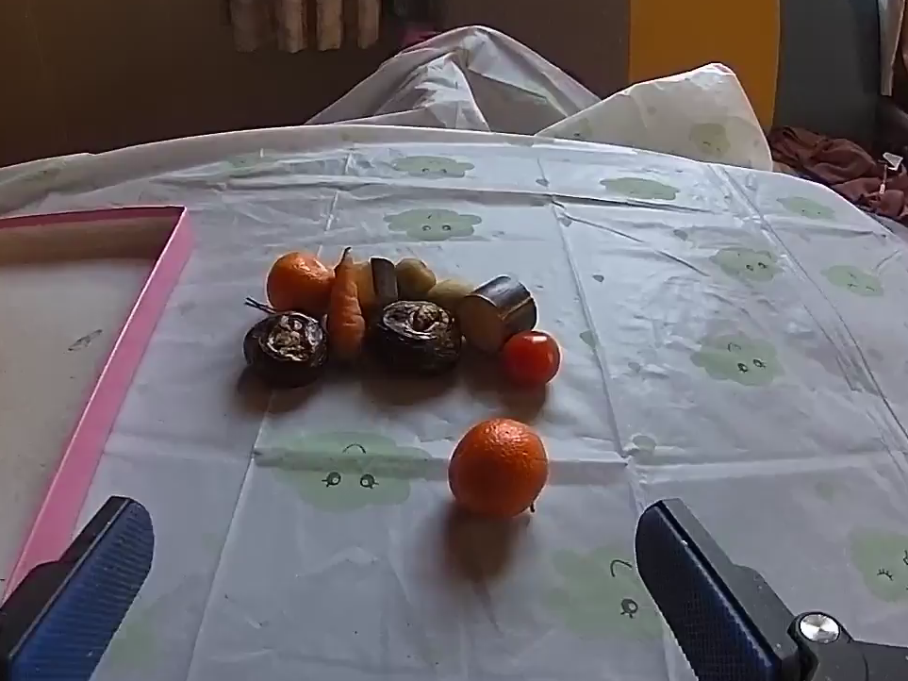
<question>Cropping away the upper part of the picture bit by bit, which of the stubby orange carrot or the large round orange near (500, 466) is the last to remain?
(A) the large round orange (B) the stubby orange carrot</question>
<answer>A</answer>
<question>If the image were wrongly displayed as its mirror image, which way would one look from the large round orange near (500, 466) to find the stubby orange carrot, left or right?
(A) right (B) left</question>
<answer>A</answer>
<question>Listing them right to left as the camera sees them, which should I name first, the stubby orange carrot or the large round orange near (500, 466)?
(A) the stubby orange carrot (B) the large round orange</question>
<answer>B</answer>
